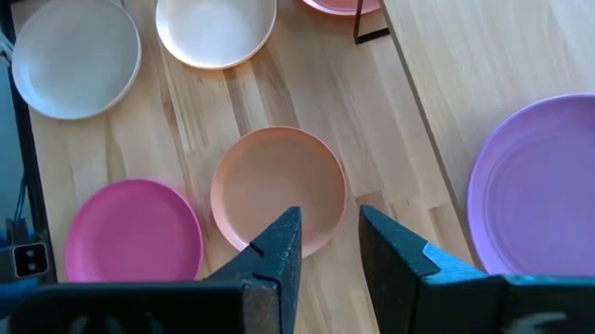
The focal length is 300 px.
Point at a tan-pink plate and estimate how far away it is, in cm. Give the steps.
Pixel: (280, 172)
Opposite edges: (212, 183), (346, 197)
Apparent size = √((346 - 212)² + (197 - 183)²) = 135 px
Actual size ≈ 18.8 cm
Depth = focal length · actual size / apparent size = 300 · 18.8 / 135 = 41.8 cm
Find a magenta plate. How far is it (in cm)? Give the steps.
Pixel: (135, 237)
Opposite edges: (71, 230), (199, 230)
Apparent size = 199 - 71 = 128 px
Actual size ≈ 18.3 cm
Depth = focal length · actual size / apparent size = 300 · 18.3 / 128 = 42.9 cm
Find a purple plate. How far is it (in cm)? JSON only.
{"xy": [532, 182], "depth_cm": 26.6}
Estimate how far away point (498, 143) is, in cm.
25.5
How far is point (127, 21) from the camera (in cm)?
47.2
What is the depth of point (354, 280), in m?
0.409
